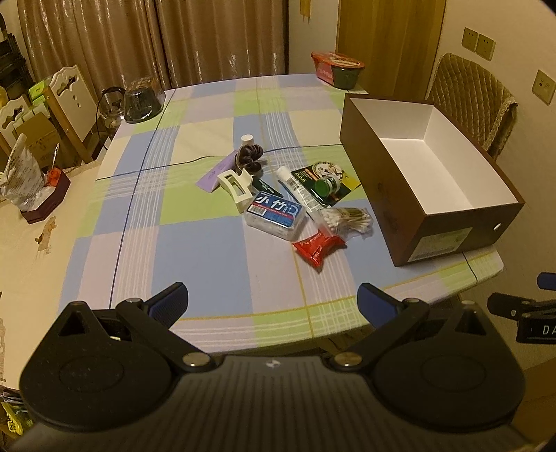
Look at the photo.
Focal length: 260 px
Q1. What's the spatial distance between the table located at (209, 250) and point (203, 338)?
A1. 0.138 meters

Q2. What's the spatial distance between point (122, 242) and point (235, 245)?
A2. 0.207 meters

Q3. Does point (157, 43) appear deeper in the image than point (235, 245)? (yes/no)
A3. Yes

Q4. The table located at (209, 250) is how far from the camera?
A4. 0.390 meters

